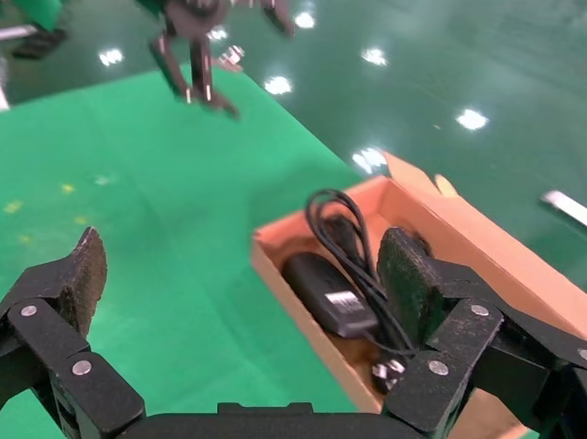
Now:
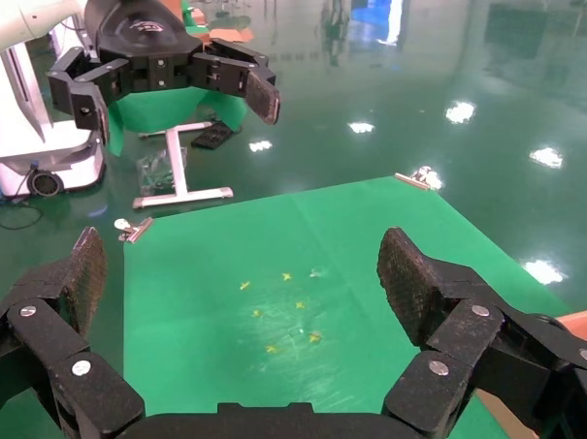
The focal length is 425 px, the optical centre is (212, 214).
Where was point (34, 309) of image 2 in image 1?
on the gripper
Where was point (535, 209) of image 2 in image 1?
[358, 99]
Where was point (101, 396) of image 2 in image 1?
on the gripper
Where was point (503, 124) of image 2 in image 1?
[332, 19]
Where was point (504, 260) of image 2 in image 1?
[308, 140]
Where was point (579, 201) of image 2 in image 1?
[393, 88]
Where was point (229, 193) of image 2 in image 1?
hidden
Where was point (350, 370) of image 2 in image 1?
[135, 288]
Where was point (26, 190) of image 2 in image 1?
out of view
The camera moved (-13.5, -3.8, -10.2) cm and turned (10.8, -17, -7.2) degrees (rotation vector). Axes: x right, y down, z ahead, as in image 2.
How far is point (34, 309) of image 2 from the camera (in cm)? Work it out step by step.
In image 1: it moves with the camera, so can't triangulate
Estimated depth ≈ 9.8 cm
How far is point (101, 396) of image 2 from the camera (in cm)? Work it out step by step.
In image 1: it moves with the camera, so can't triangulate
Estimated depth ≈ 7.4 cm
